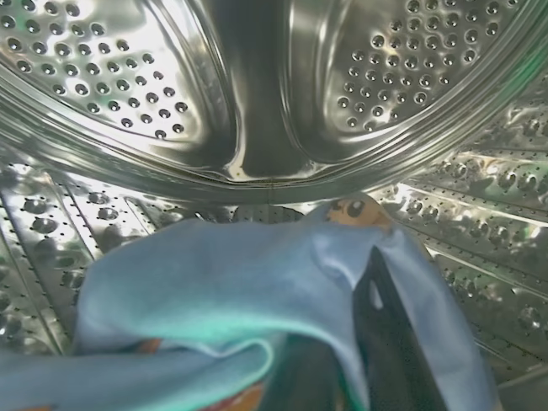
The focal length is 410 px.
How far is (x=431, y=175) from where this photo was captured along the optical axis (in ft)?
0.993

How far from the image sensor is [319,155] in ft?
1.094

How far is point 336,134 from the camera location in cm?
32.2

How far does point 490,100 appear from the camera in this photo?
26.6 centimetres

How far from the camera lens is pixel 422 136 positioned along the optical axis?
30.7 centimetres

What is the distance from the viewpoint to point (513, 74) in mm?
250
